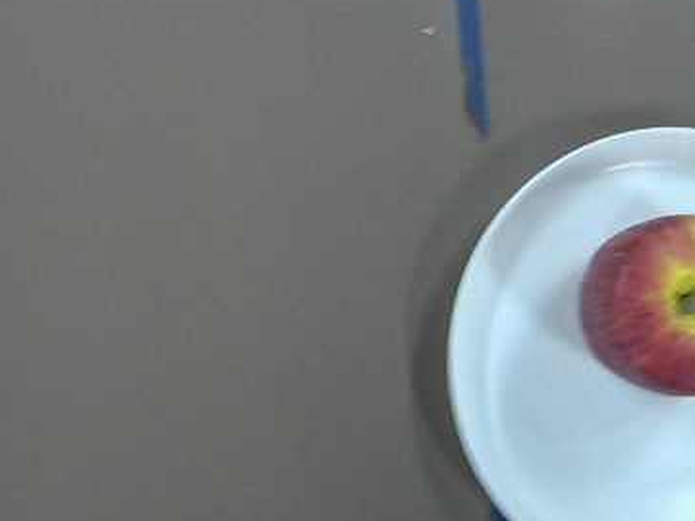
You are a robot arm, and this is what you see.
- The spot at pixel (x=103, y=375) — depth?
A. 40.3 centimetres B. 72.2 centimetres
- A. 40.3 centimetres
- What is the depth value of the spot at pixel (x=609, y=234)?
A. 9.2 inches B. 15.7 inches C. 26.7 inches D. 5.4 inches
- B. 15.7 inches
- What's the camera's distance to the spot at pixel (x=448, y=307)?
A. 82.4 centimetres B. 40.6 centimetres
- B. 40.6 centimetres
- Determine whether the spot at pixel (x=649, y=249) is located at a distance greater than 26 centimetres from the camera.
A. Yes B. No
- A. Yes
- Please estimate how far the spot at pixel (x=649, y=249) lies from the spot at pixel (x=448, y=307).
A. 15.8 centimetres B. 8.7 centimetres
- B. 8.7 centimetres
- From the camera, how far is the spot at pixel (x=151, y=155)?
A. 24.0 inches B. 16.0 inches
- B. 16.0 inches
